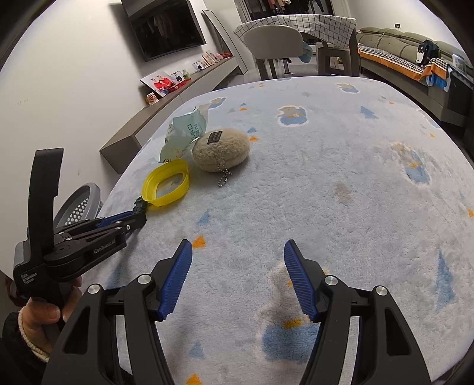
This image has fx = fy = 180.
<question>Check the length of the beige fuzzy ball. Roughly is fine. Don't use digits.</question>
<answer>Seventy-one millimetres</answer>
